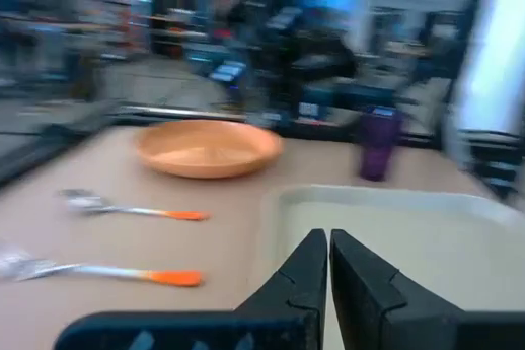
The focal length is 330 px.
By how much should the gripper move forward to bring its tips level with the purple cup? Still 42.3 centimeters.
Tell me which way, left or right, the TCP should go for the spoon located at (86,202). Left, judging by the image.
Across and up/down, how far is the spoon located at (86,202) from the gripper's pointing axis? The gripper should go 27.5 centimeters to the left and 10.3 centimeters down.
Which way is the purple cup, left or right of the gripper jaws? Should be right.
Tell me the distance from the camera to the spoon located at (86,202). I'd estimate 40.7 centimeters.
